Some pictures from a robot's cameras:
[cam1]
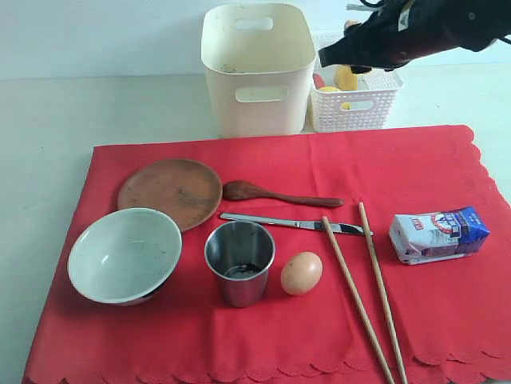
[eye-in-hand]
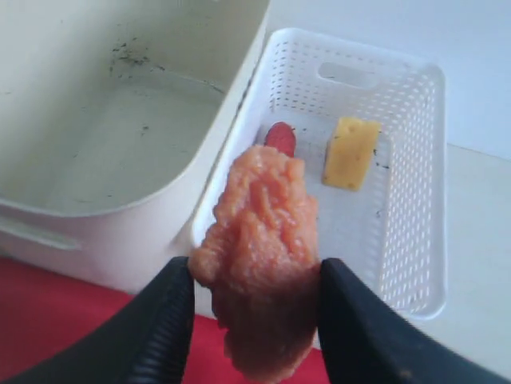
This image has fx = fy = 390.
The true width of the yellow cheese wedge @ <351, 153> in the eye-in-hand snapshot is 0.037 m.
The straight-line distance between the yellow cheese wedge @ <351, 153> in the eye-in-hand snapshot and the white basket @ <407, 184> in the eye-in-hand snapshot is 0.049 m.
